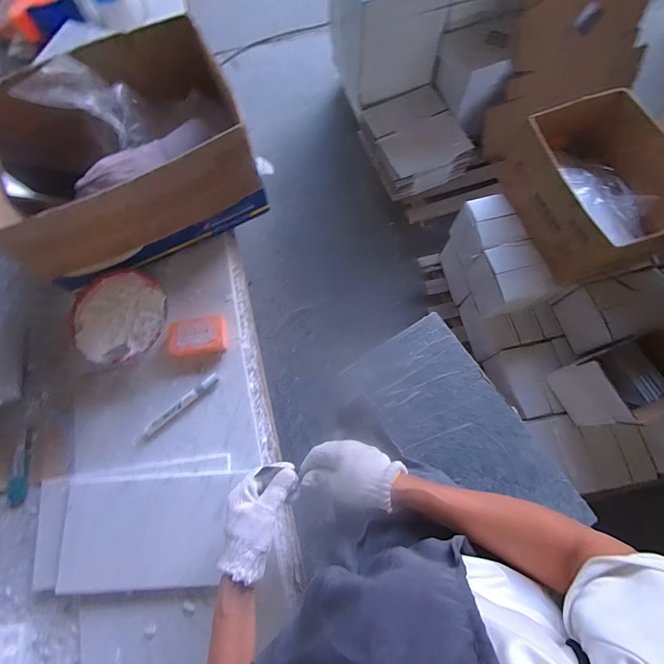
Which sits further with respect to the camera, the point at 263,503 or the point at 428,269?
the point at 428,269

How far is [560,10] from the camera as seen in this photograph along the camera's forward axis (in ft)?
4.224

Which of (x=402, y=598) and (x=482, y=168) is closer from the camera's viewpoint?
(x=402, y=598)

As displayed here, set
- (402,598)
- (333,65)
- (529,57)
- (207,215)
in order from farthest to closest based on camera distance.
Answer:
(333,65) → (529,57) → (207,215) → (402,598)

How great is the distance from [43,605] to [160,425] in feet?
1.037

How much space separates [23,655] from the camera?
51.2cm

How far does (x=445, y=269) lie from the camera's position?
4.557 feet

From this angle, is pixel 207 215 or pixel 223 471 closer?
pixel 223 471

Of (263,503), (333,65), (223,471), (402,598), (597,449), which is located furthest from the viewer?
(333,65)

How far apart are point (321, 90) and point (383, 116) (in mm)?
505

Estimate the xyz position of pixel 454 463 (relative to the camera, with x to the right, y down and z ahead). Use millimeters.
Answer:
(246, 264, 709)

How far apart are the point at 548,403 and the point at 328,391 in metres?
0.746

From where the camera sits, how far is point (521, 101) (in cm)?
147.0

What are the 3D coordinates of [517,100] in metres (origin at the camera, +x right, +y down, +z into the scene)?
(0.775, -0.967, 1.472)

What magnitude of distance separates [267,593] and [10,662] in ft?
1.225

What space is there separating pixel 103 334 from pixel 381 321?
1.012 m

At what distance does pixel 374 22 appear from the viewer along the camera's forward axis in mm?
1281

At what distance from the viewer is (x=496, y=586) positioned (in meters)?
0.318

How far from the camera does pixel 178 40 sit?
2.032ft

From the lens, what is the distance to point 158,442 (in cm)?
59.1

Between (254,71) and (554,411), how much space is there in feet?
7.025

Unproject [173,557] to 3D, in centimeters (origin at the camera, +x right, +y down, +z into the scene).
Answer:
(-23.7, 33.7, 52.8)

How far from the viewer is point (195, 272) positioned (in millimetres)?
693
